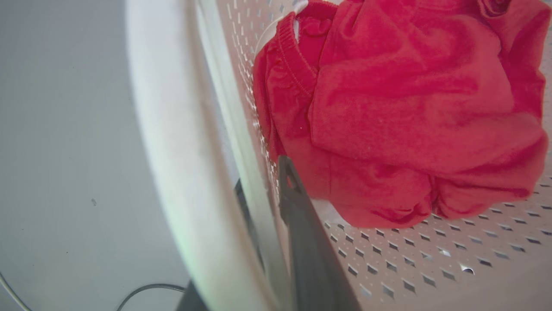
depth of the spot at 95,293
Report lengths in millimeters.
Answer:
395mm
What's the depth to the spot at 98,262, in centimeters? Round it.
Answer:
40cm
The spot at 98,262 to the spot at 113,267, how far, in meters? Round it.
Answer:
0.03m
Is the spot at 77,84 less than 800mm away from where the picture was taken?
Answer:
yes
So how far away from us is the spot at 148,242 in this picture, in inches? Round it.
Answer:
15in
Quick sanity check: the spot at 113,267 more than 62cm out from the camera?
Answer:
no
